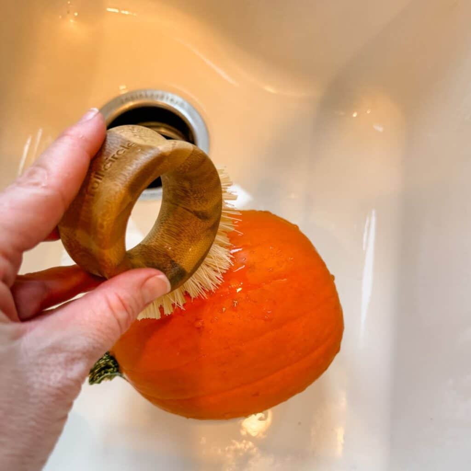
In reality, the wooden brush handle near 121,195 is 81 millimeters wide.
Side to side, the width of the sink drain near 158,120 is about 98 millimeters.
